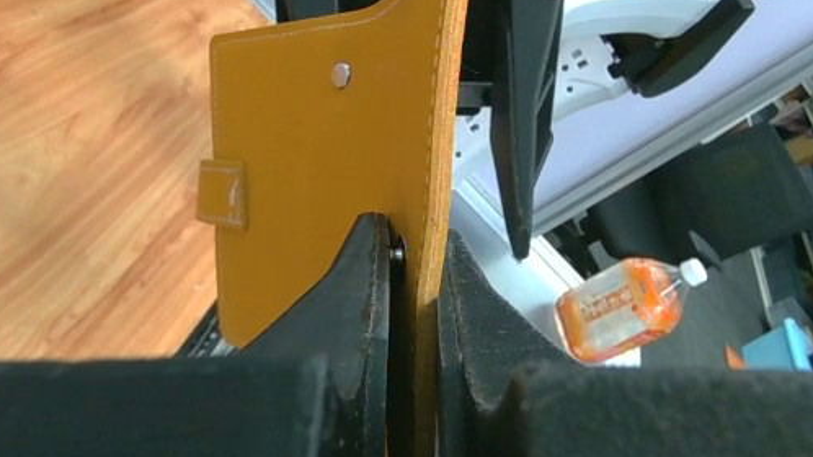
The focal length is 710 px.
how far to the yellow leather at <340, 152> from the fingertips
About 0.025 metres straight-line.
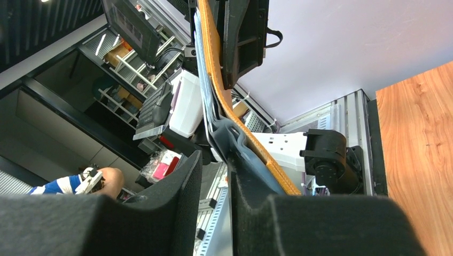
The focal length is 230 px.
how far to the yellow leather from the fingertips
About 0.077 metres straight-line.
